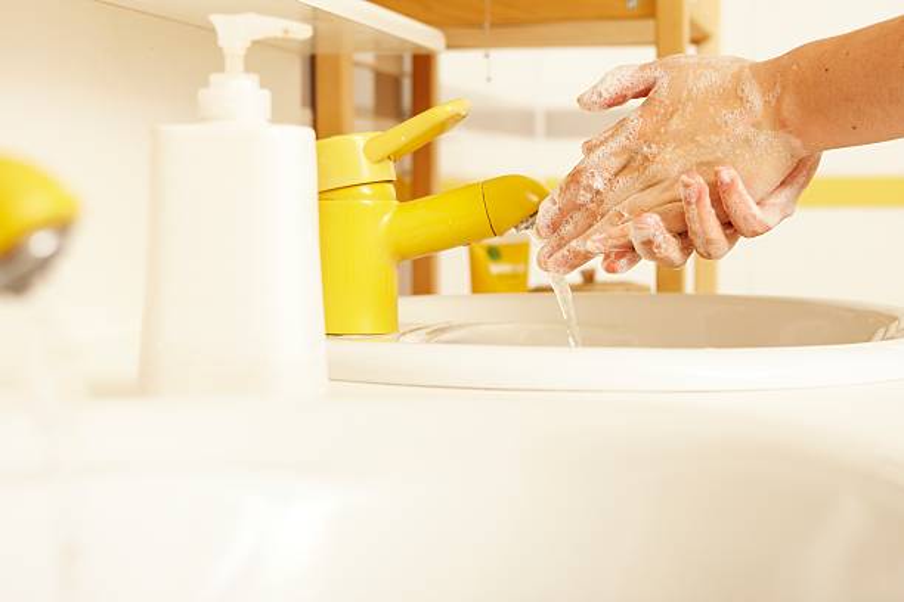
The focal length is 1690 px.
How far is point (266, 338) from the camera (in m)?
0.82
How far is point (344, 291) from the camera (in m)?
1.10
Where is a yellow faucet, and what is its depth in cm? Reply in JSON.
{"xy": [395, 223], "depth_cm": 110.6}
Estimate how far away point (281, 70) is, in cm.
138.8
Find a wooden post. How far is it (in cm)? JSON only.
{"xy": [423, 161], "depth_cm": 174.5}
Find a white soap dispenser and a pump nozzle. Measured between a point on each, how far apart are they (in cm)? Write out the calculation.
White soap dispenser: at (235, 241), depth ≈ 81.6 cm
Pump nozzle: at (234, 77), depth ≈ 81.8 cm
Offset across the image ≈ 7.9 cm
Depth offset = 81.8 - 81.6 = 0.2 cm
Distance = √(offset across the image² + depth offset²) = √(7.9² + 0.2²) = 7.9 cm
